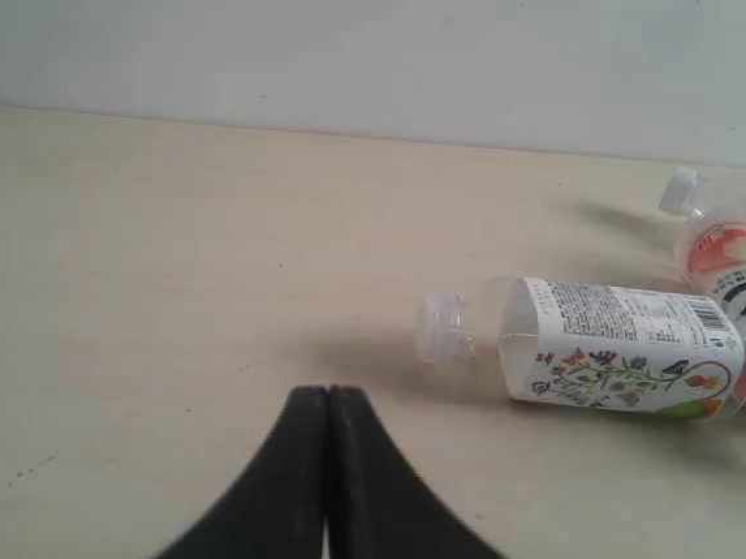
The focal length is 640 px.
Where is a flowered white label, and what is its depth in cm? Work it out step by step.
Pixel: (616, 348)
Edges: (616, 411), (628, 288)
Apparent span = sqrt((628 - 616)^2 + (411 - 288)^2) = 124 px
True span ≈ 6.9 cm
Depth = focal length * true span / apparent span = 640 * 6.9 / 124 = 35.6 cm
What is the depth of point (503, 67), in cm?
64.2
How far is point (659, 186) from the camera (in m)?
0.650
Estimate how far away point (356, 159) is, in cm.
62.8
